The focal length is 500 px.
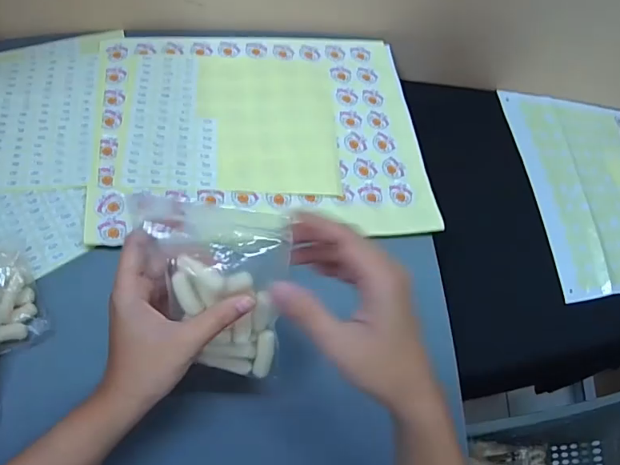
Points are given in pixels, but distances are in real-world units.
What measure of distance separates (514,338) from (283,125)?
445 mm

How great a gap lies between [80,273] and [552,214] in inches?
22.71

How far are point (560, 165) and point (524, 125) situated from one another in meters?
0.080

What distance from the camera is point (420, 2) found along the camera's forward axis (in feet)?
1.892

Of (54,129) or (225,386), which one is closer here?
(225,386)

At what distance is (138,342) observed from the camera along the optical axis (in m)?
0.281

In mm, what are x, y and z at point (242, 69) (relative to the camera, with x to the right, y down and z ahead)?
(-69, -172, 496)

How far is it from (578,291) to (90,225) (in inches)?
22.81

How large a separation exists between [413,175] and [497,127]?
264 mm

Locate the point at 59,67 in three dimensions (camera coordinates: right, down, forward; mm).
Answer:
(-260, -174, 449)

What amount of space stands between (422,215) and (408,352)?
0.215 m

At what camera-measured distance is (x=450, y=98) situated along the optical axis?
0.683 metres

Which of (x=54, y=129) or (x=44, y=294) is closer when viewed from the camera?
(x=44, y=294)

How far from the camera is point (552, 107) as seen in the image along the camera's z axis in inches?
27.88

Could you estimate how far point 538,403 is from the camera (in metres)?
1.570

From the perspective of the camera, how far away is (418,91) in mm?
680

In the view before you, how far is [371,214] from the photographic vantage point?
455 mm

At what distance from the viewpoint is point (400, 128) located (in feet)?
1.669

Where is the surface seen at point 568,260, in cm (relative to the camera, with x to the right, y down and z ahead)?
(34.6, 4.0, 59.2)

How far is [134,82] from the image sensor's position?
46.2cm
